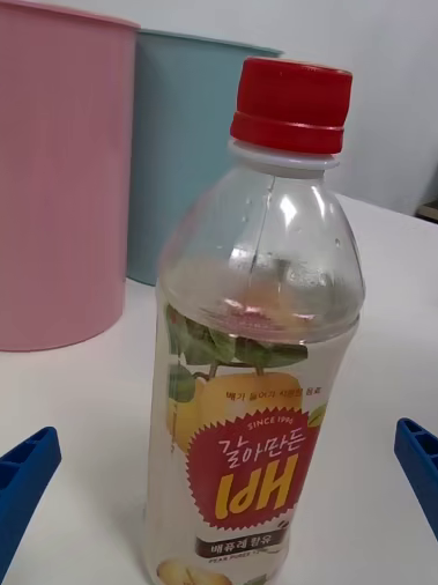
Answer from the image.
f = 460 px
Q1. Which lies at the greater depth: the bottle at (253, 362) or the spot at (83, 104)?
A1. spot at (83, 104)

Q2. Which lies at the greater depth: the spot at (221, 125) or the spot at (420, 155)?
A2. spot at (420, 155)

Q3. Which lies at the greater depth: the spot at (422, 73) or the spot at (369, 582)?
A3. spot at (422, 73)

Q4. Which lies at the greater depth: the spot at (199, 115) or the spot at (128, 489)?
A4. spot at (199, 115)

